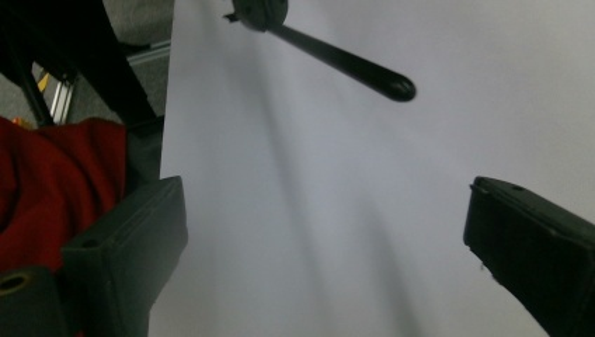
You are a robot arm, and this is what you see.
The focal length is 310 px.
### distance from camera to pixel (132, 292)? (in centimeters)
Roughly 6.4 cm

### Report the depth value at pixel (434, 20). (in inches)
Roughly 9.2 in

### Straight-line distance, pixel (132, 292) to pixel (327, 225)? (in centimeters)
Roughly 12.5 cm

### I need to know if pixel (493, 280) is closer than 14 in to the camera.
Yes

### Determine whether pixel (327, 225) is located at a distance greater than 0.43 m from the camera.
No

